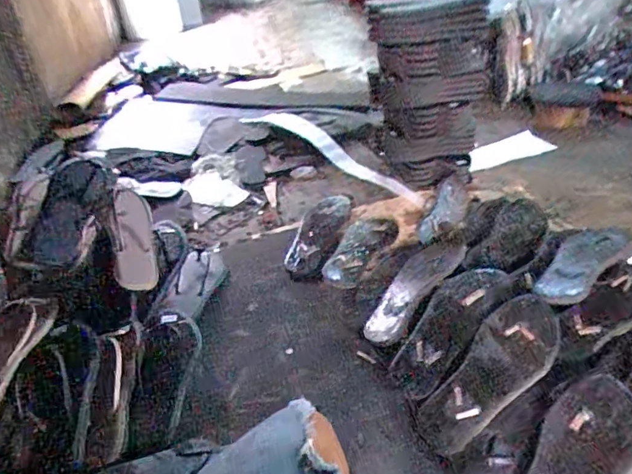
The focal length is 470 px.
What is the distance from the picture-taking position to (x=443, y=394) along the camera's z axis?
0.646 m

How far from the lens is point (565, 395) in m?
0.581

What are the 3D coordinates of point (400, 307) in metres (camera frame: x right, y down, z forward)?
(0.138, 0.116, 0.776)

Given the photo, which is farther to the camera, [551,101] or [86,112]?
[86,112]

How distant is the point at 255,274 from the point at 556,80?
1.192 meters

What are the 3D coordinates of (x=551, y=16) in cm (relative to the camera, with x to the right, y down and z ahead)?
(73.3, -68.9, 146.2)

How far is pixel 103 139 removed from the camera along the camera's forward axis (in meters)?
1.726

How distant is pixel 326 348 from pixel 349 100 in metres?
1.204

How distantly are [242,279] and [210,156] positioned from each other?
630 mm

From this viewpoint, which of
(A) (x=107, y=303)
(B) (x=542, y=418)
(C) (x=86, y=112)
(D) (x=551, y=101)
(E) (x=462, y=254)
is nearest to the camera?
(B) (x=542, y=418)

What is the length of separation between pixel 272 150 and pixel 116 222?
0.675m

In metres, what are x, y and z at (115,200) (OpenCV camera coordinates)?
(-0.362, -0.067, 0.849)

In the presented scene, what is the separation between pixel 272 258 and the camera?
1.007m

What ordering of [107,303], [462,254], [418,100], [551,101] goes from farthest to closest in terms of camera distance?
[551,101], [418,100], [462,254], [107,303]

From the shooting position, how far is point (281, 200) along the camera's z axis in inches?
49.03

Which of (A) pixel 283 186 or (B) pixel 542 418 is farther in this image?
(A) pixel 283 186

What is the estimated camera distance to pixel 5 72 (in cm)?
161.2

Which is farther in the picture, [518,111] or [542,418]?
[518,111]

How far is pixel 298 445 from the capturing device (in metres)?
0.497

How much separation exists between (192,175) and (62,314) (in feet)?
2.557

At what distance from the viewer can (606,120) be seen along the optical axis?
4.699ft

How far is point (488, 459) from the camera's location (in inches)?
23.01

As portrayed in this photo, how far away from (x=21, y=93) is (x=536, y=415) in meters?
1.805
